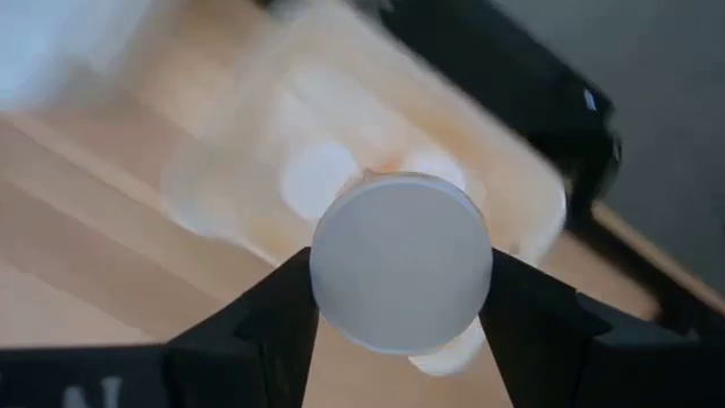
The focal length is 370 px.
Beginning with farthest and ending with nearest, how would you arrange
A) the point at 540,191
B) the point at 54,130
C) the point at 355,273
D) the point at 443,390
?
the point at 443,390 → the point at 54,130 → the point at 540,191 → the point at 355,273

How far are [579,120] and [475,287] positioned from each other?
0.274 meters

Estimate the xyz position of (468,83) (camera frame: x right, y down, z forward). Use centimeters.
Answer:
(8.2, -9.3, 28.6)

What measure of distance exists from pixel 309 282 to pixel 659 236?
421 millimetres

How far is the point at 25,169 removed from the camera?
0.246 metres

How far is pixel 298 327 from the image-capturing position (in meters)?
0.080

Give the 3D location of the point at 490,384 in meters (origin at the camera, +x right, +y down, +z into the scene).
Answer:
(0.111, 0.156, 0.319)

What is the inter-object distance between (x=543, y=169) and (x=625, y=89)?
19.6cm

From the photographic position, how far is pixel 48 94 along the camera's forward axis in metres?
0.175

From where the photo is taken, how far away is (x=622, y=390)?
0.052 meters

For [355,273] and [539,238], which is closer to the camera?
[355,273]

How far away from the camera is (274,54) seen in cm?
26.1

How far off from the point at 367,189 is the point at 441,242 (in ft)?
0.070

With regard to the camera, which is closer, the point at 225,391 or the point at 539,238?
the point at 225,391

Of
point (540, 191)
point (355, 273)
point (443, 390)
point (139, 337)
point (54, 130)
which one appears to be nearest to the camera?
point (355, 273)

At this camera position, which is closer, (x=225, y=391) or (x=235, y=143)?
(x=225, y=391)

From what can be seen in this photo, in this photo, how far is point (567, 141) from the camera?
0.303 m

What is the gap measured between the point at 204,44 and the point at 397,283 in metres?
0.240

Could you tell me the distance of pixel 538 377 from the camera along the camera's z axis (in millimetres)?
71

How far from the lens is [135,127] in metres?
0.253

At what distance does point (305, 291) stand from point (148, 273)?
0.232m

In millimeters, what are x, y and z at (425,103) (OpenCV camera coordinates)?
(47, -76, 280)

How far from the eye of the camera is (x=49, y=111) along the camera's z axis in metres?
0.244
